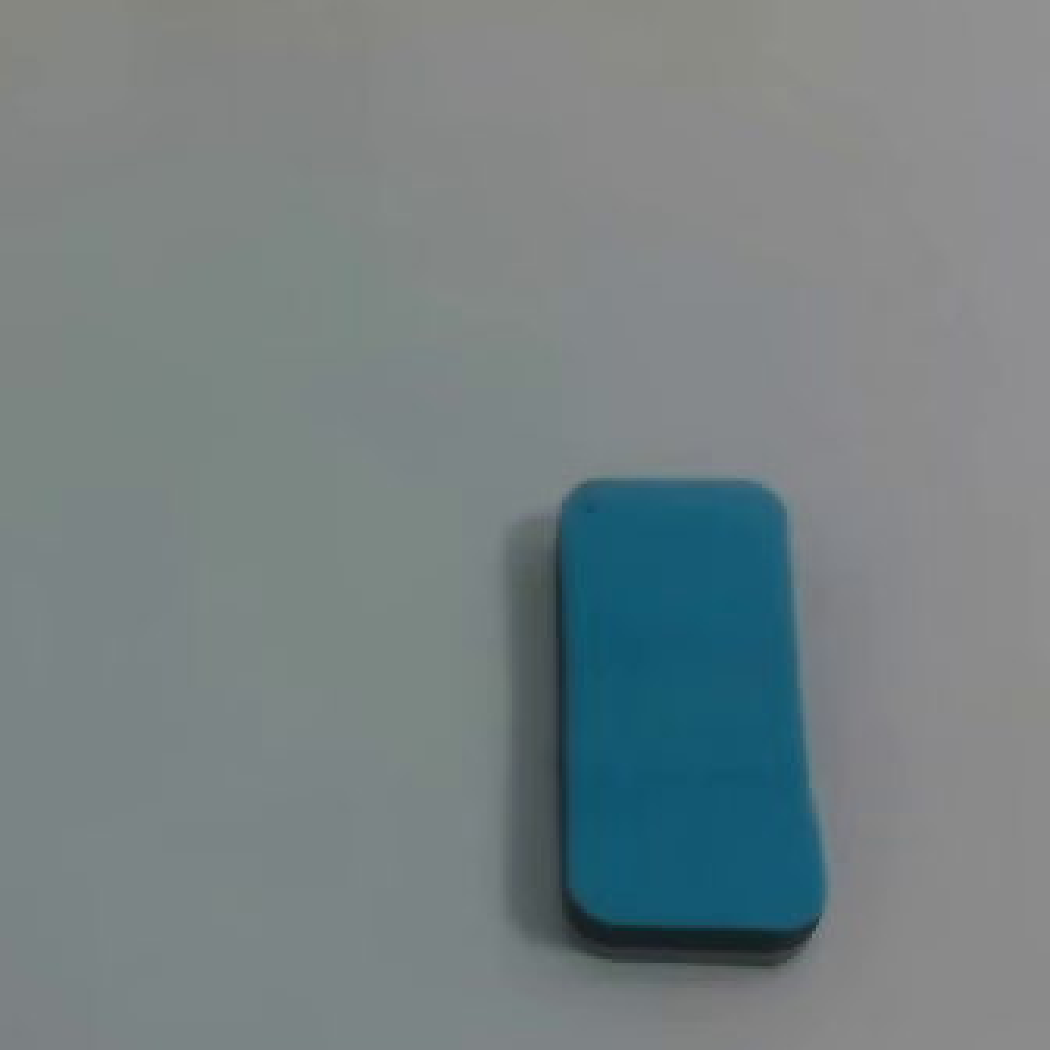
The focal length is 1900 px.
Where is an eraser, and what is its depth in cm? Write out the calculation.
Position in the image: (689, 810)
Edge pixels: (685, 484), (695, 959)
Apparent span = sqrt((695 - 685)^2 + (959 - 484)^2) = 475 px
Actual span: about 10.5 cm
Depth = focal length * actual span / apparent span = 1900 * 10.5 / 475 = 42.0 cm
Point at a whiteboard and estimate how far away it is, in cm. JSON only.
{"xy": [314, 229], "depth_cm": 48.2}
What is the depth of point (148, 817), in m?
0.43
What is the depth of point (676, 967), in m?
0.40
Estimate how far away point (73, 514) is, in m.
0.46
